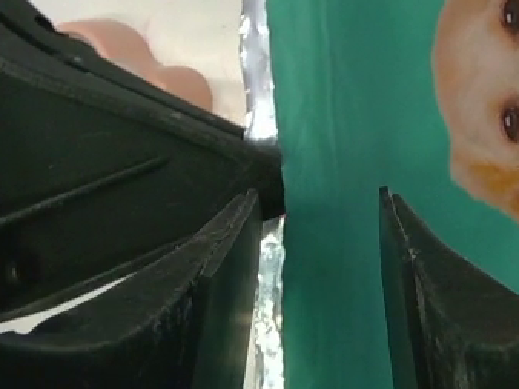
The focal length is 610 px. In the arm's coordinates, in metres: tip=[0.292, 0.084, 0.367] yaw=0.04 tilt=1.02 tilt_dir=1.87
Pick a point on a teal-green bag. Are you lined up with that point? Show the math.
Teal-green bag: at (467, 65)
Where the gripper would land if lowered straight down: (346, 200)
Gap right in the image ≈ 0.026 m
Gap up in the image ≈ 0.043 m
Image right, in the arm's axes = (cos(yaw), sin(yaw)) = (cos(0.04), sin(0.04)) = (0.999, 0.040)
Image up, in the arm's axes = (-sin(yaw), cos(yaw)) = (-0.040, 0.999)
Move = gap right × image right + gap up × image up = 0.026 × (0.999, 0.040) + 0.043 × (-0.040, 0.999) = (0.024, 0.044) m
Target = tip + move = (0.292, 0.084) + (0.024, 0.044) = (0.316, 0.128) m
Length of the move = √(0.024² + 0.044²) = 0.050 m
Lined up (within 0.02 m)? 0.050 ≥ 0.02, so no
